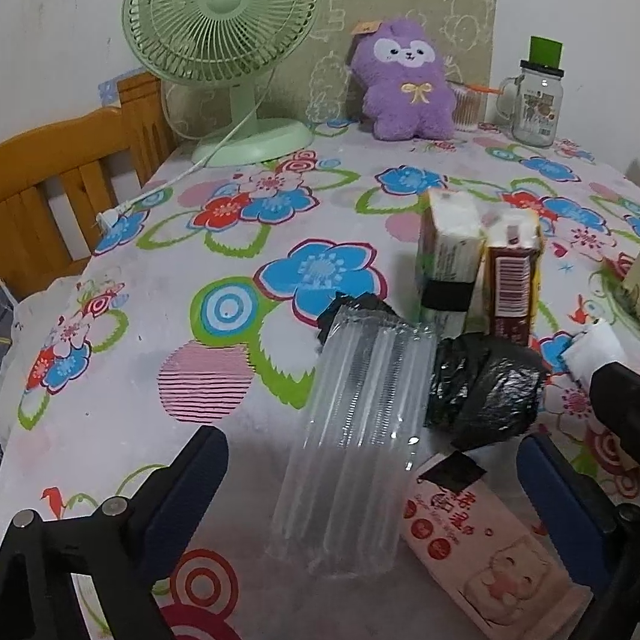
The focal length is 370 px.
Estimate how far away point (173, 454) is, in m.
0.150
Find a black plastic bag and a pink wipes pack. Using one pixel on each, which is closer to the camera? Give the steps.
Black plastic bag: pixel (487, 394), depth ~ 13.9 cm
Pink wipes pack: pixel (487, 556), depth ~ 11.4 cm
Compare the depths: 11.4 < 13.9
Closer: pink wipes pack
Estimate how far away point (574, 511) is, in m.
0.071
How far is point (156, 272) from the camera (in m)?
0.248
